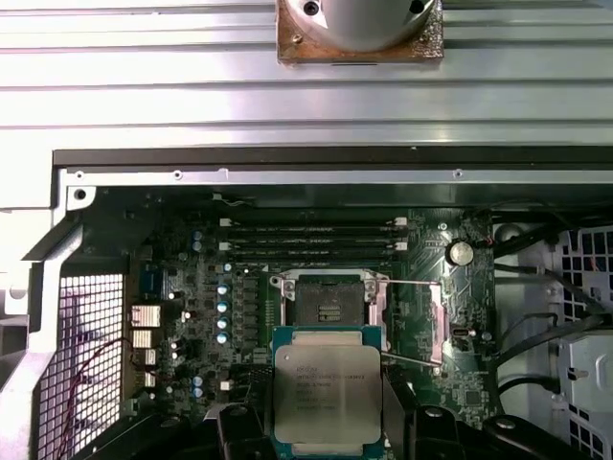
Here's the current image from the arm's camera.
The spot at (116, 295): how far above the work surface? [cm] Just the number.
6.0
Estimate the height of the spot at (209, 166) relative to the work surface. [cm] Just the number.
16.3
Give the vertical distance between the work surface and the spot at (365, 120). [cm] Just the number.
0.0
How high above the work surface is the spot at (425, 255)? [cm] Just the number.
1.5
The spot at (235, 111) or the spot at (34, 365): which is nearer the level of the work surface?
spot at (235, 111)
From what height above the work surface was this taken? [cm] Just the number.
34.7
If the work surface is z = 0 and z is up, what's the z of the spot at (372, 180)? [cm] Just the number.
16.4
